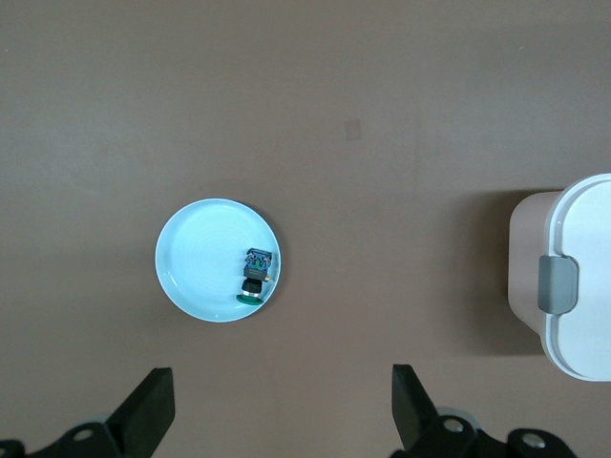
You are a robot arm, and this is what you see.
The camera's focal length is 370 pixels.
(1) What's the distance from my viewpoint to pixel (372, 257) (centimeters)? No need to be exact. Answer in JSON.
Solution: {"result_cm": 56}
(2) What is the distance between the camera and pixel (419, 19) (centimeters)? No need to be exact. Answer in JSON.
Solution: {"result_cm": 52}
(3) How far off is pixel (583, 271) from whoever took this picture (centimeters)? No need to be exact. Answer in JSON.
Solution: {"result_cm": 40}
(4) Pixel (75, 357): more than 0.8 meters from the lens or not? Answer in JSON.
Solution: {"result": false}
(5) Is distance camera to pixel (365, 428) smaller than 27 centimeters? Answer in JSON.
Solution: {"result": false}
